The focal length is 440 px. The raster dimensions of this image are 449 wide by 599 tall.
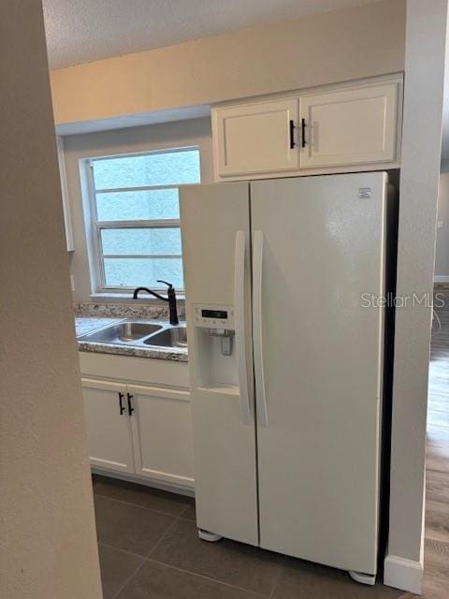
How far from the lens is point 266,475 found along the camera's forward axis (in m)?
1.95

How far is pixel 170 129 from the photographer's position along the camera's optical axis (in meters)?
2.74

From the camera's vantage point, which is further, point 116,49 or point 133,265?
point 133,265

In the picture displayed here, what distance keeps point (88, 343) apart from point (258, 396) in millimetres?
1111

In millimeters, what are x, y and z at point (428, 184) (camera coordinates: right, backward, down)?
(746, -1590, -419)

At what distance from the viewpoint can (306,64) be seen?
1844 mm

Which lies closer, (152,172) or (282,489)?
(282,489)

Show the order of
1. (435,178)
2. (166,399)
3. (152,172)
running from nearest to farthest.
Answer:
1. (435,178)
2. (166,399)
3. (152,172)

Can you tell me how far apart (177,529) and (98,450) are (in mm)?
667

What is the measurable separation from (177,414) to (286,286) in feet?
3.26

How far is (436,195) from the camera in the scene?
1.59m

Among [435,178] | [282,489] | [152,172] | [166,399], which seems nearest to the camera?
[435,178]

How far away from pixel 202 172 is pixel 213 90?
0.72m

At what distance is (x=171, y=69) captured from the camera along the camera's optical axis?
212 cm

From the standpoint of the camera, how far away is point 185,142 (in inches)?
107

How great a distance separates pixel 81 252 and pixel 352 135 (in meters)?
2.16

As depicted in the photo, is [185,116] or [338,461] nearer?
[338,461]

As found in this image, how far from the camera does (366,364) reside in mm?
1692

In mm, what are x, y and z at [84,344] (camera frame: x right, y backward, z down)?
(-787, -2451, 255)

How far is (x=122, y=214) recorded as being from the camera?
3.13 meters

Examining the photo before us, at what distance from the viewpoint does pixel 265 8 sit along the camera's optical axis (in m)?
1.75

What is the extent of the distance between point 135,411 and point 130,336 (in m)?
0.64

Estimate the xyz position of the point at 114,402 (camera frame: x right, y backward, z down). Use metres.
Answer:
(-0.62, -2.45, 0.58)
